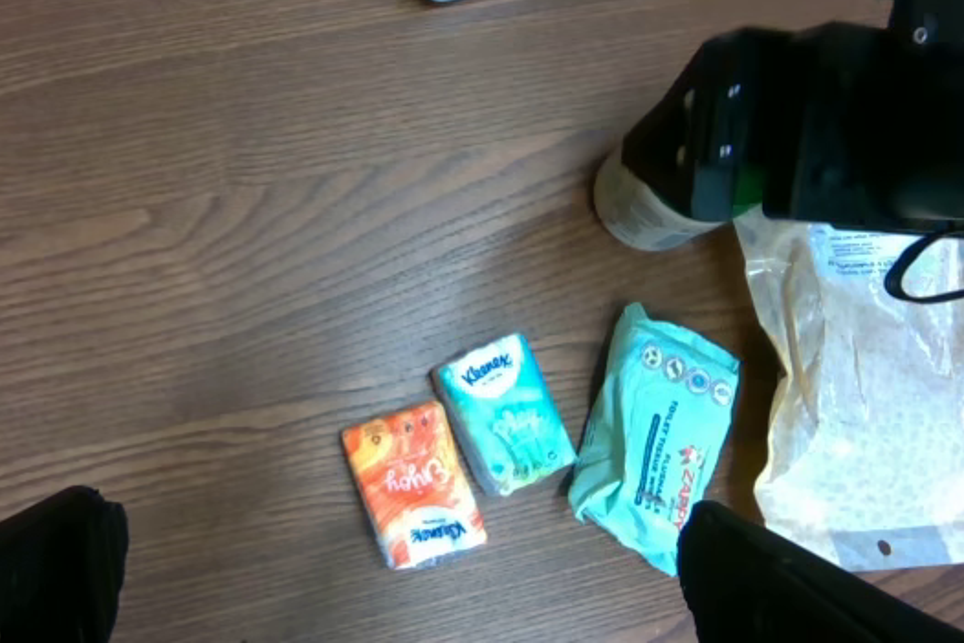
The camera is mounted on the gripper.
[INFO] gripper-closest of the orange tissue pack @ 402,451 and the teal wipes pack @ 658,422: orange tissue pack
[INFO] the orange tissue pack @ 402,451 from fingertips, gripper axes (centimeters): 0.2 to the right, 11.6 down and 16.2 forward
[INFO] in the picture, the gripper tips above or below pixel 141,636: above
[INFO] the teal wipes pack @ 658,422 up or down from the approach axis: down
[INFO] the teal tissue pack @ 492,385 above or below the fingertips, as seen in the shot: above
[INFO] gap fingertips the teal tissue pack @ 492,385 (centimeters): 21.3
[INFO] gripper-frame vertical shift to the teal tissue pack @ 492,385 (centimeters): 9.3 down
